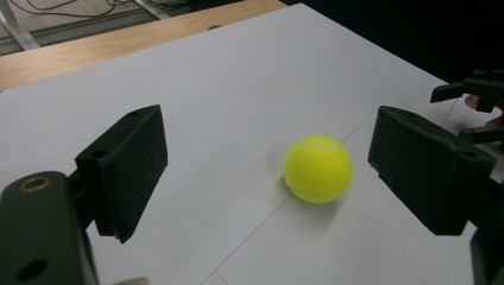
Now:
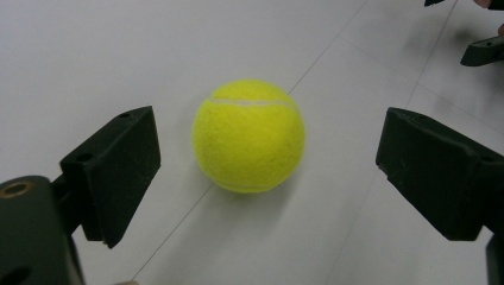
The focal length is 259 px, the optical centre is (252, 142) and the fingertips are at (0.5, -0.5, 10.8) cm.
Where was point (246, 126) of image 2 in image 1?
[324, 158]
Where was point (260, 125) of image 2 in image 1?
[332, 159]
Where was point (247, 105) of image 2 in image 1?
[324, 148]
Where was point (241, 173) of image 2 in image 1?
[318, 185]
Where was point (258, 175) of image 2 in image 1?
[327, 187]
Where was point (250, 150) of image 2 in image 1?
[325, 171]
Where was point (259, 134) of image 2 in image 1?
[331, 164]
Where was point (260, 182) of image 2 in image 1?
[327, 192]
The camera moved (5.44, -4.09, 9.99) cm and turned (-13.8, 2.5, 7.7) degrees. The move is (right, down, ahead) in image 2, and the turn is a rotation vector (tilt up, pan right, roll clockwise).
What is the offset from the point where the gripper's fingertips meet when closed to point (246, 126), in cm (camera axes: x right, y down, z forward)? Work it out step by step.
In image 1: (324, 158)
Lens distortion: small
With the camera's turn undone = (324, 158) rotated by (13.8, -2.5, -7.7) degrees = (310, 86)
Shift in x = 310 − 246 = 64 px
Pixels from centre = 310 − 252 = 58 px
Depth = (focal length × move right − pixels from centre × move ahead) / shift = (259 × 5.44 − 58 × 9.99) / 64 = (1408.96 − 579.42) / 64 = 829.54 / 64 = 13.0 cm
Right of the camera = (x − centre x) × depth / focal length = (246 − 252) × 13.0 / 259 = -0.3 cm
Down from the camera = (y − centre y) × depth / focal length = (126 − 142) × 13.0 / 259 = -0.8 cm
From the fingertips = (right, down, depth) − fingertips = (-0.3, -0.8, 13.0) − (0.5, -0.5, 10.8) = (-0.8, -0.3, 2.2) cm
Between the fingers? no
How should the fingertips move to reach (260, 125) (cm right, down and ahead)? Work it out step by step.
In image 1: (332, 159)
Lens distortion: small
With the camera's turn undone = (332, 159) rotated by (13.8, -2.5, -7.7) degrees = (318, 86)
Shift in x = 318 − 260 = 58 px
Pixels from centre = 318 − 252 = 66 px
Depth = (focal length × move right − pixels from centre × move ahead) / shift = (259 × 5.44 − 66 × 9.99) / 58 = (1408.96 − 659.34) / 58 = 749.62 / 58 = 12.9 cm
Right of the camera = (x − centre x) × depth / focal length = (260 − 252) × 12.9 / 259 = 0.4 cm
Down from the camera = (y − centre y) × depth / focal length = (125 − 142) × 12.9 / 259 = -0.8 cm
From the fingertips = (right, down, depth) − fingertips = (0.4, -0.8, 12.9) − (0.5, -0.5, 10.8) = (-0.1, -0.3, 2.1) cm
Between the fingers? no
